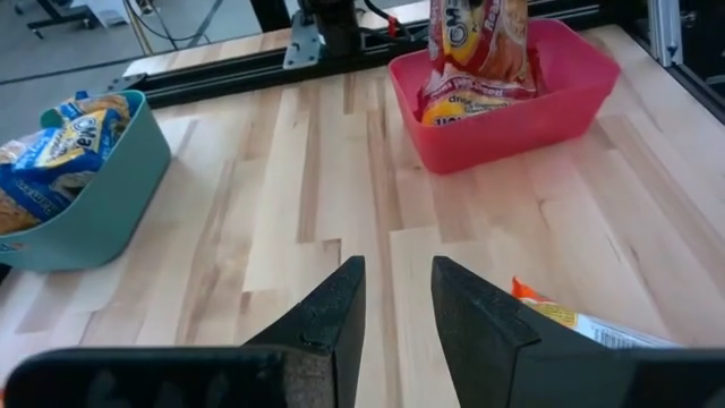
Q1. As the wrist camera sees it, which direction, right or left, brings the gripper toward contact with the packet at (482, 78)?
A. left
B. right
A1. B

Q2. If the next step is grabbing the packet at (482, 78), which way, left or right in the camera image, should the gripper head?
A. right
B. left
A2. A

